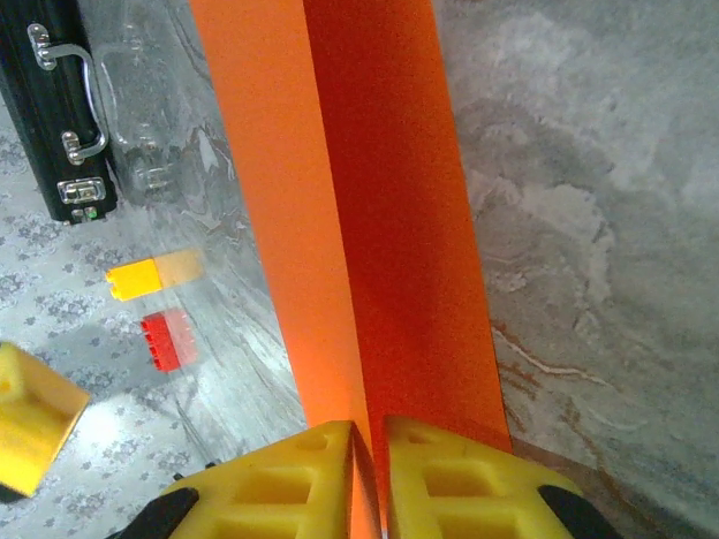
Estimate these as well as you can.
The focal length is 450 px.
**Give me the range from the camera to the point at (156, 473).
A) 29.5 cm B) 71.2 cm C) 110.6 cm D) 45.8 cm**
B

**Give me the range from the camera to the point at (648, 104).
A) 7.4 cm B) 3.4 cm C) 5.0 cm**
C

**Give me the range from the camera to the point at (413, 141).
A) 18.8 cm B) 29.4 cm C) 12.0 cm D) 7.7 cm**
D

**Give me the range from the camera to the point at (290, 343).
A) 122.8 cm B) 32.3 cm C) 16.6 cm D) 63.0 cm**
C

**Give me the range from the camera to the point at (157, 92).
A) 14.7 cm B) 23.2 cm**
B

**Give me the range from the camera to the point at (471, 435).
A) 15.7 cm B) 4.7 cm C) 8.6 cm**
C

